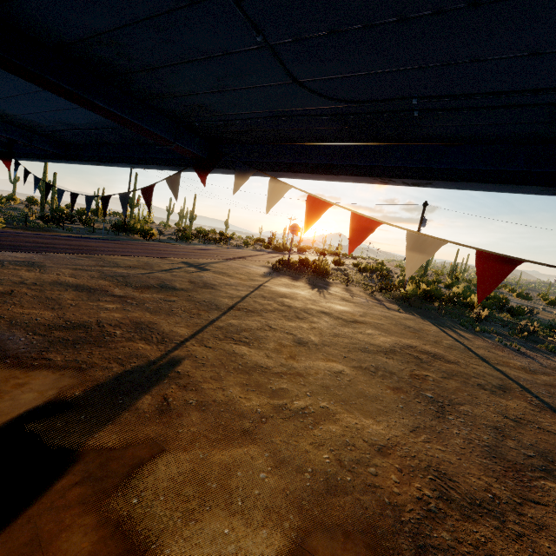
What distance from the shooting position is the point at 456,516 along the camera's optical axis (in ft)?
12.8

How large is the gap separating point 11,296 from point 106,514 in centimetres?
812

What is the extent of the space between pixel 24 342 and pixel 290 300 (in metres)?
10.9

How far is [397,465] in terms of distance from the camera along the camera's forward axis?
15.3ft

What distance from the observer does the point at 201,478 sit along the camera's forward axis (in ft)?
12.4

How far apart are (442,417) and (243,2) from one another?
26.4 feet

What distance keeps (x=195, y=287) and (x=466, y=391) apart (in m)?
11.5

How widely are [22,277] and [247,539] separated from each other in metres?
11.3

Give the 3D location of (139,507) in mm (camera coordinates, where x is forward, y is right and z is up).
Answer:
(3293, -1641, -2722)

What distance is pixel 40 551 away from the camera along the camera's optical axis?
8.66ft

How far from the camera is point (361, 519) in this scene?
11.9 ft

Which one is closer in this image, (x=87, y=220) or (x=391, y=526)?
(x=391, y=526)

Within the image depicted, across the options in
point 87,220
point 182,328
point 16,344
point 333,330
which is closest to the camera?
point 16,344

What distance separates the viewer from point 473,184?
2.16 m

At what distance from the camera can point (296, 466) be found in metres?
4.27

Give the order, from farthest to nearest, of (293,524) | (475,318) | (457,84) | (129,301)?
(475,318) > (129,301) > (293,524) > (457,84)

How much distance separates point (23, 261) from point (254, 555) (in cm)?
1428

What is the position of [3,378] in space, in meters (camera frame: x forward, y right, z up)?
(4.96, -4.91, -1.79)

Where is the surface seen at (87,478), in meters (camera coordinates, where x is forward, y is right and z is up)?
(3.44, -2.36, -2.47)

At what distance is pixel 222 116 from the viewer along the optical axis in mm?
2539

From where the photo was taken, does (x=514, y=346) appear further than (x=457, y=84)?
Yes

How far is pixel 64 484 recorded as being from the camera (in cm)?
331

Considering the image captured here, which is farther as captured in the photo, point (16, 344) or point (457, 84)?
point (16, 344)
